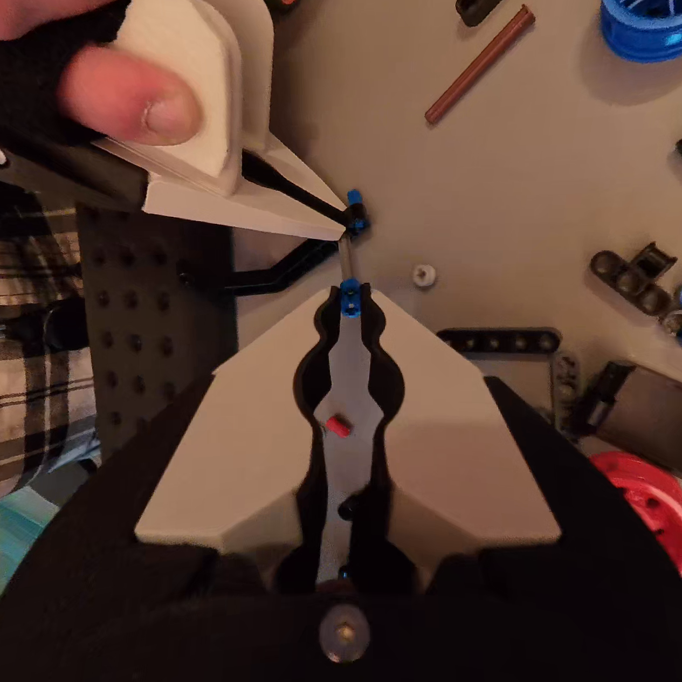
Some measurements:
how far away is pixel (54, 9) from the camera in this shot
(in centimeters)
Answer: 9.6 centimeters.
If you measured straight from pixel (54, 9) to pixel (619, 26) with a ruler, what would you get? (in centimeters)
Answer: Roughly 13.2 centimeters in a straight line.
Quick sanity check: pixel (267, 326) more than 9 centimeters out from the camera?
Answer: yes
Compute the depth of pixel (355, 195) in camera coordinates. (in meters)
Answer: Looks like 0.161 meters.
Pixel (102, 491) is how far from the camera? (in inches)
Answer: Estimated at 2.8 inches.
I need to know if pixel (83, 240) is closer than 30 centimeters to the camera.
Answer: yes
